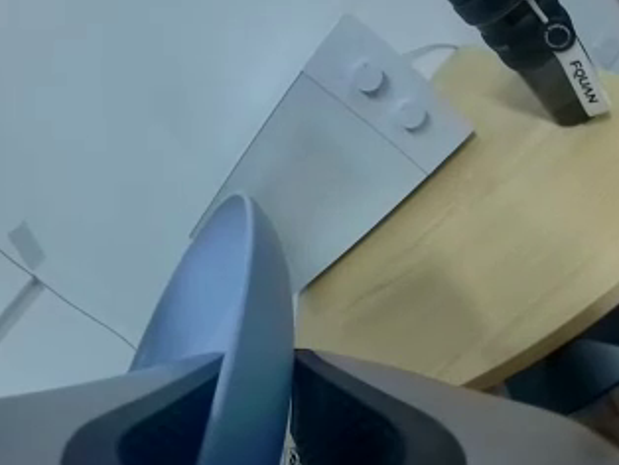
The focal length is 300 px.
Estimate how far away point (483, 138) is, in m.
0.359
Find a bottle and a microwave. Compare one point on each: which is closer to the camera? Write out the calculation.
Bottle: at (527, 34), depth ≈ 18.8 cm
Microwave: at (351, 158), depth ≈ 41.5 cm
Depths: 18.8 < 41.5
Closer: bottle
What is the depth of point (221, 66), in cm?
65.8
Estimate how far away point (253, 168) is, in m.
0.449
